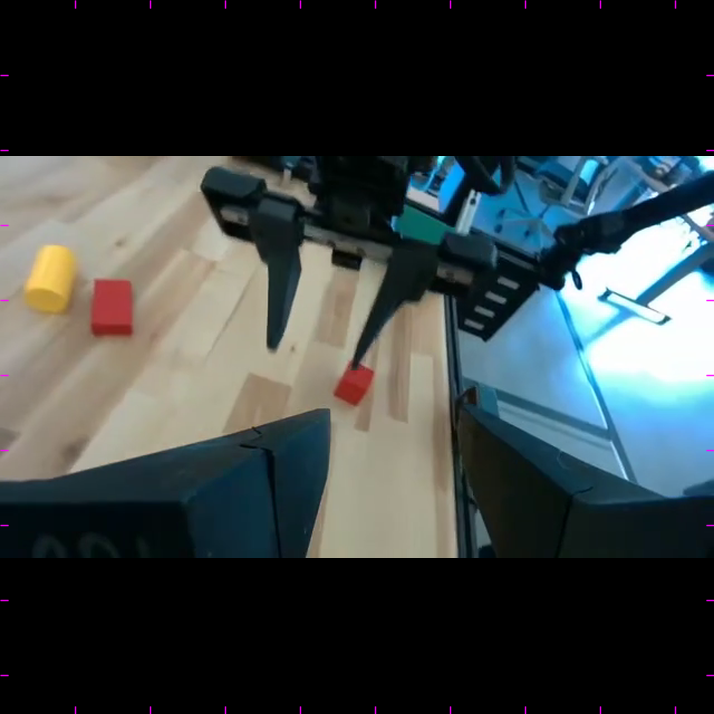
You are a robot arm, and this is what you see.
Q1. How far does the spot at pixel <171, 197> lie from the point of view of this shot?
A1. 0.491 m

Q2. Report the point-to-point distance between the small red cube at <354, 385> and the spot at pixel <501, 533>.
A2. 0.294 m

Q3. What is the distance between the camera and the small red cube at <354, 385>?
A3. 0.370 m

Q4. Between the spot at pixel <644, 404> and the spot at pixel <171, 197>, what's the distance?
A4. 2.726 m

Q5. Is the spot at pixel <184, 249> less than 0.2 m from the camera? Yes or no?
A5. no

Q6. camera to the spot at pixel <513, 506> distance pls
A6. 0.073 m

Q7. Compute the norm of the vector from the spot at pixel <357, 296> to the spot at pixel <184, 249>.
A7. 0.227 m

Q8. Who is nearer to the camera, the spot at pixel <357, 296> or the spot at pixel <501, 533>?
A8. the spot at pixel <501, 533>

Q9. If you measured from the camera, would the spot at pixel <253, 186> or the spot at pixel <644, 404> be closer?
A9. the spot at pixel <253, 186>

